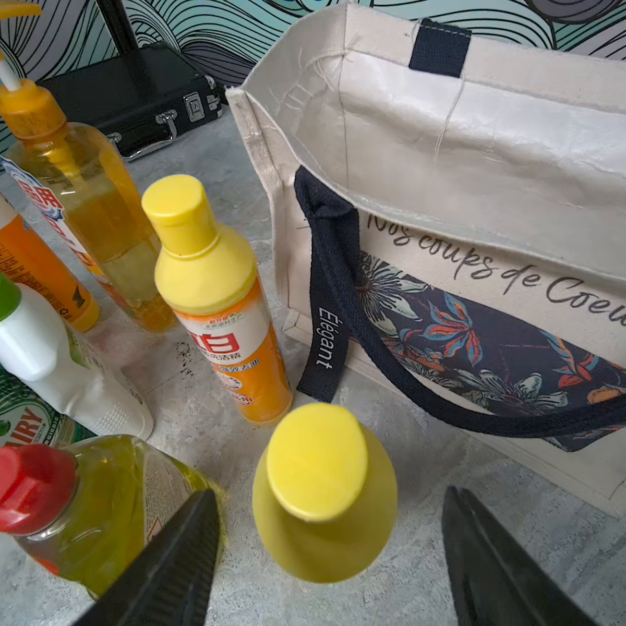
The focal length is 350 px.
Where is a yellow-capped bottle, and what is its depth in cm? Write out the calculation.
Position in the image: (207, 264)
Edge pixels: (182, 323), (257, 273)
Size in pixels = √((257 − 182)² + (323 − 273)²) = 90 px
Physical size ≈ 4.9 cm
Distance from the camera = focal length × physical size / size in pixels = 350 × 4.9 / 90 = 19.1 cm
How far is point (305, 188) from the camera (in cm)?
19.0
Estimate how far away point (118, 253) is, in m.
0.311
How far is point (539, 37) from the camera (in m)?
0.428
